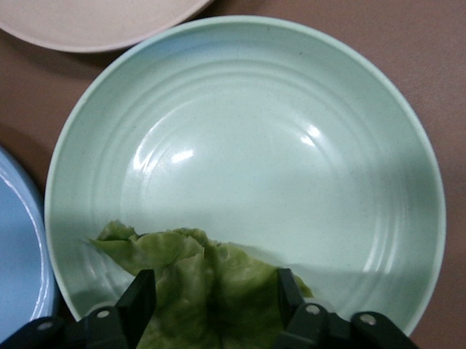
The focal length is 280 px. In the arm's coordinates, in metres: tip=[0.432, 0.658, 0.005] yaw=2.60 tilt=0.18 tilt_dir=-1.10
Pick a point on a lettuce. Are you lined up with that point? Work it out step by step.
Lettuce: pixel (207, 283)
Going straight down, the gripper lands at: (216, 278)
Gap right in the image ≈ 0.000 m
Gap up in the image ≈ 0.004 m
Image right, in the arm's axes = (cos(yaw), sin(yaw)) = (cos(2.60), sin(2.60)) = (-0.857, 0.516)
Image up, in the arm's axes = (-sin(yaw), cos(yaw)) = (-0.516, -0.857)
Move = gap right × image right + gap up × image up = 0.000 × (-0.857, 0.516) + 0.004 × (-0.516, -0.857) = (-0.002, -0.003) m
New position = tip + move = (0.432, 0.658) + (-0.002, -0.003) = (0.430, 0.655) m
Length of the move = √((-0.002)² + (-0.003)²) = 0.004 m
Lined up (within 0.02 m)? 0.004 < 0.02, so yes
